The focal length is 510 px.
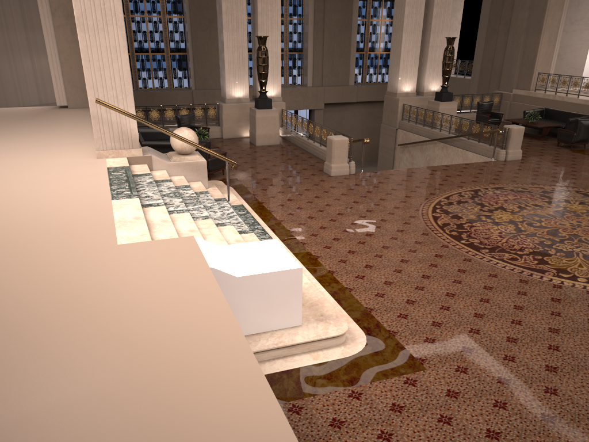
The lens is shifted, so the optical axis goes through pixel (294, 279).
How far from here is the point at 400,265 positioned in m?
7.04

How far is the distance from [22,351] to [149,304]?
946 millimetres

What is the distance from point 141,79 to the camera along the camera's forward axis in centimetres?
2064

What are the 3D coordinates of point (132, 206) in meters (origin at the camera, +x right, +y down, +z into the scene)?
(-1.98, -0.89, 6.21)

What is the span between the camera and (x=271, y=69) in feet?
49.6

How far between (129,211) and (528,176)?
361 inches

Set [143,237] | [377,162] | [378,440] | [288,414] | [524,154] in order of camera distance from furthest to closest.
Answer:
1. [377,162]
2. [524,154]
3. [143,237]
4. [288,414]
5. [378,440]

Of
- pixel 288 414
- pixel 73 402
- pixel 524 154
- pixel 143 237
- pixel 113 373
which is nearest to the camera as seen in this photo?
pixel 73 402

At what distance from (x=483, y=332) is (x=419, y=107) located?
13303 mm

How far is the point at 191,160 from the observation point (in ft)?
29.7

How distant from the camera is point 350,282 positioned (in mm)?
6543

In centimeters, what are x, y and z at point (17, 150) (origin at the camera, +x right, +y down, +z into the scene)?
(-491, -228, 899)

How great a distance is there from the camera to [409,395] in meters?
4.53

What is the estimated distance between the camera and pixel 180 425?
2.78 m

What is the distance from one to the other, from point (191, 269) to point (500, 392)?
118 inches

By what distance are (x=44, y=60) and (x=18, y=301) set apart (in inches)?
745

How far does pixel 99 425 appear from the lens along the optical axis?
277 cm

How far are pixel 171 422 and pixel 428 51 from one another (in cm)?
1684

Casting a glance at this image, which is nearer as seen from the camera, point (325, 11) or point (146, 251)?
point (146, 251)

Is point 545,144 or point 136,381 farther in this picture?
point 545,144

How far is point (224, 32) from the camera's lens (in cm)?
1424

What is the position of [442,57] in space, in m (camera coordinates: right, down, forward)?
(4.90, -7.35, 16.84)

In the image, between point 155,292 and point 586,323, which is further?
point 586,323
